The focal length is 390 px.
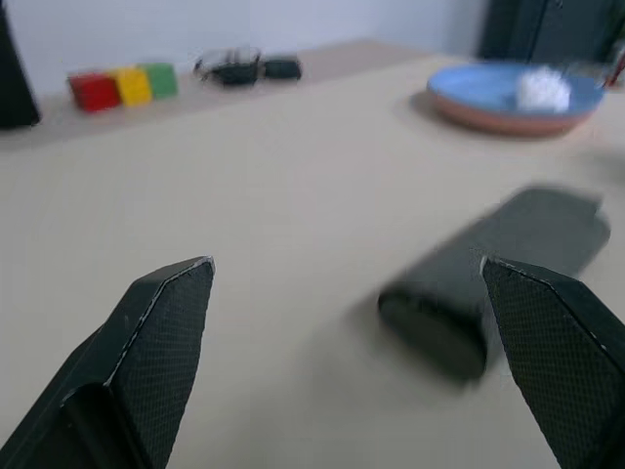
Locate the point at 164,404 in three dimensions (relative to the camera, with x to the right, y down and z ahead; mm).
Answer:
(-27, 30, 69)

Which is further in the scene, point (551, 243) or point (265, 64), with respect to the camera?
point (265, 64)

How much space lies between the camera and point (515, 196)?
0.262 m

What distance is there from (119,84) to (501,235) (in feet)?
1.641

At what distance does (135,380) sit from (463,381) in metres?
0.158

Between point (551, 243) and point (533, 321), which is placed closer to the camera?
point (533, 321)

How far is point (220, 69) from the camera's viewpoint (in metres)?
0.595

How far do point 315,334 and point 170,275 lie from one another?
0.137m

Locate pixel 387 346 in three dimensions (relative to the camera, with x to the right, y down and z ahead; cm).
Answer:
(3.8, 5.5, 19.8)

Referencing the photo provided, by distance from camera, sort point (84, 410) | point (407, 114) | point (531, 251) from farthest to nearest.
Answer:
1. point (407, 114)
2. point (531, 251)
3. point (84, 410)

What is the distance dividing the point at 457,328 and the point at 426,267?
1.68 inches

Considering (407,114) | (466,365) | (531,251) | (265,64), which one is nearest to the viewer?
(466,365)

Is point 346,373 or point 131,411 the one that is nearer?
point 131,411

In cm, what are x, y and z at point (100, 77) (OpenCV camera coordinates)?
(-26.9, -20.5, 48.6)

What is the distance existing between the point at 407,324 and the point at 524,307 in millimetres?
108

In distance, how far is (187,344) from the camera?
0.270 ft

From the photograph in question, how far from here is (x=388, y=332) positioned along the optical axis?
20.5 cm

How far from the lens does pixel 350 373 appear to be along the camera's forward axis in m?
0.184

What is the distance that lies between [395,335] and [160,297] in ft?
0.510

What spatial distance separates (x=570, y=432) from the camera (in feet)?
0.221

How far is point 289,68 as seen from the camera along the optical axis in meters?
0.617

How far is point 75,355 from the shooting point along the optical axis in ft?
0.198

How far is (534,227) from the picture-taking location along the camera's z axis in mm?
234
